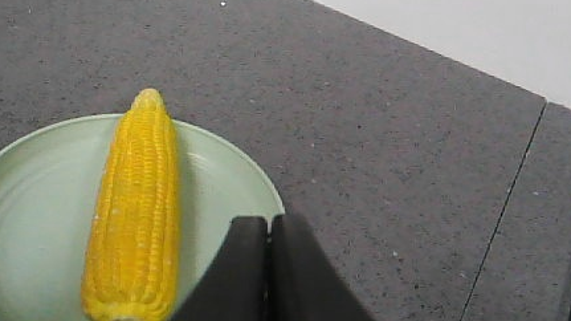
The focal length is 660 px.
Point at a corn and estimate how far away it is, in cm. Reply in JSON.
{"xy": [129, 287], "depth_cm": 33.7}
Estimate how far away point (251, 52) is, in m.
0.627
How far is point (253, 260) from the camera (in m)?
0.097
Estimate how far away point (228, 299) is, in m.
0.086
